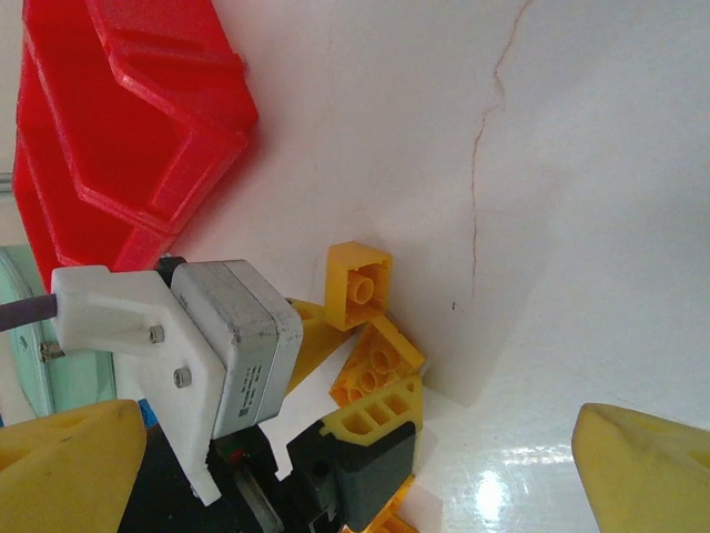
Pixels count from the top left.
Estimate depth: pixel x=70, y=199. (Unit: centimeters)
39.1 cm
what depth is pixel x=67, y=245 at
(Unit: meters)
0.376 m
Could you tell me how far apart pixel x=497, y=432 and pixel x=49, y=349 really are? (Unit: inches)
22.9 in
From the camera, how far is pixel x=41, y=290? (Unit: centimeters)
54.3 cm
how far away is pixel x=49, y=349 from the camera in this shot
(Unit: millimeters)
553 mm
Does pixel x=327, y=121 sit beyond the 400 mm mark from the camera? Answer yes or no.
no
